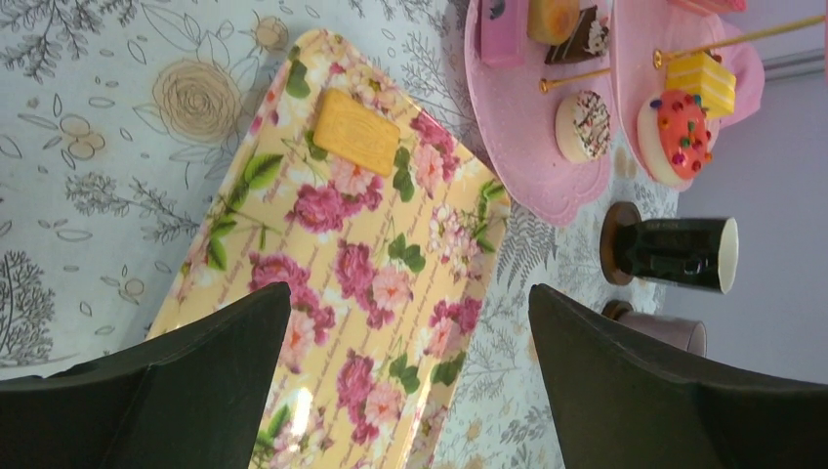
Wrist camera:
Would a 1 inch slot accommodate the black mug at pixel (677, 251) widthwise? no
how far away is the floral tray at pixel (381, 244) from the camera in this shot about 10.9 inches
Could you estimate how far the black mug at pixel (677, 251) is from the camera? about 17.8 inches
